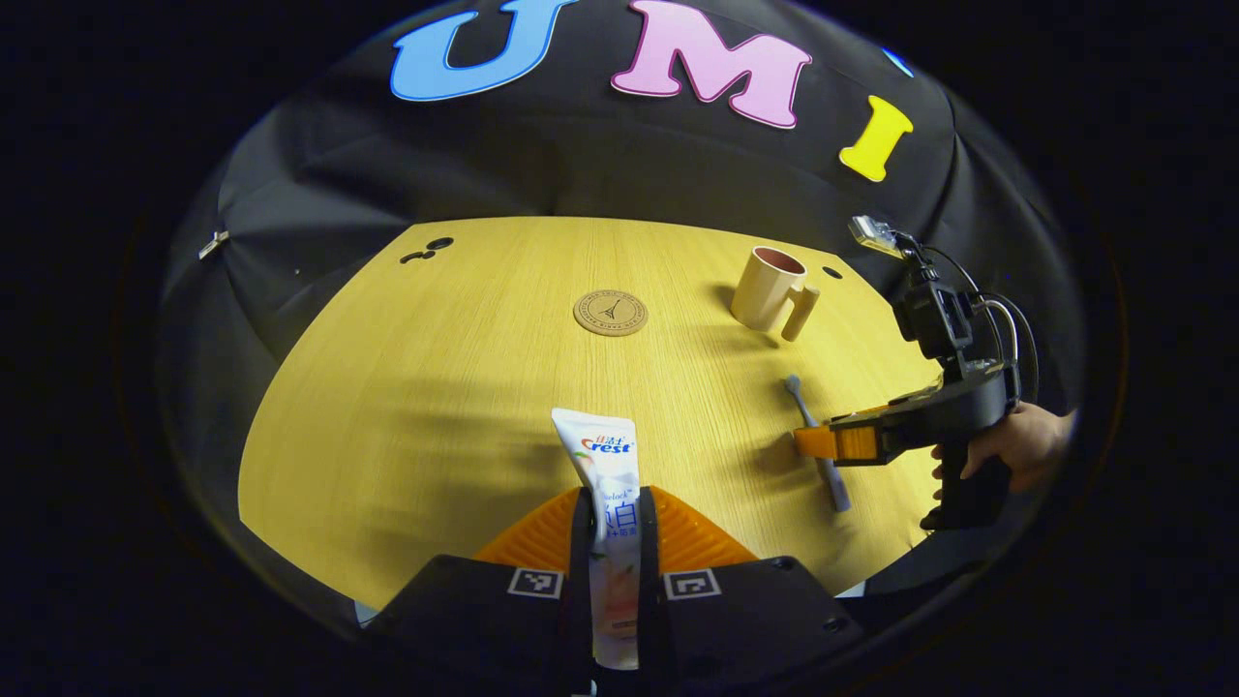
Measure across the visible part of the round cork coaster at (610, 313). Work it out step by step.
Real size ≈ 9.4 cm
Opposite edges: (573, 313), (648, 313)
Apparent size = 648 − 573 = 75 px
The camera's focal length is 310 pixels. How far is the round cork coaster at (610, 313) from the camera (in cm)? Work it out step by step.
Distance from the camera = focal length × real size ÷ apparent size = 310 × 9.4 ÷ 75 = 38.9 cm
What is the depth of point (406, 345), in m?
0.298
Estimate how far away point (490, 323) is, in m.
0.342
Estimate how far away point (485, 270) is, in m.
0.426
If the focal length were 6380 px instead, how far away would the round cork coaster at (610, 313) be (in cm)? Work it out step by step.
Distance from the camera = focal length × real size ÷ apparent size = 6380 × 9.4 ÷ 75 = 799.6 cm
